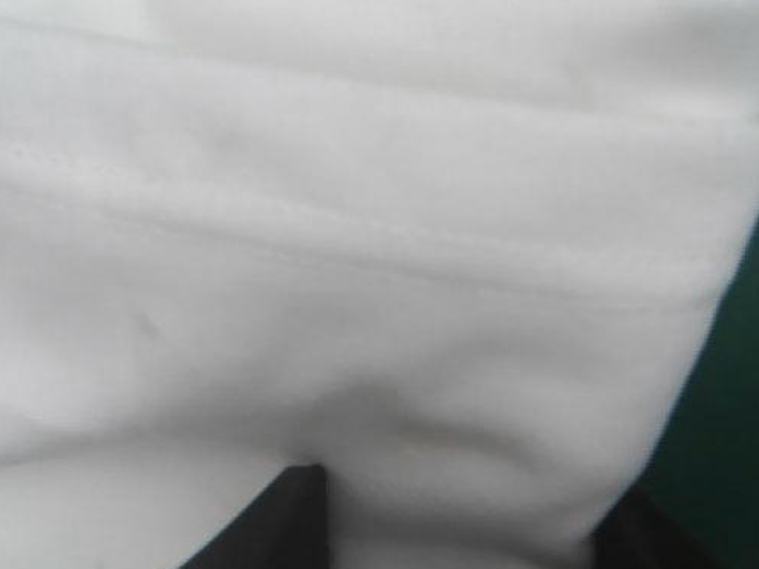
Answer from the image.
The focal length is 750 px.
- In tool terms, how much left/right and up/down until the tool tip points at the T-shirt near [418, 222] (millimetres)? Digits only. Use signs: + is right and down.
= -6, -47
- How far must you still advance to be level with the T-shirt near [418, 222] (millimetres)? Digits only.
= 12
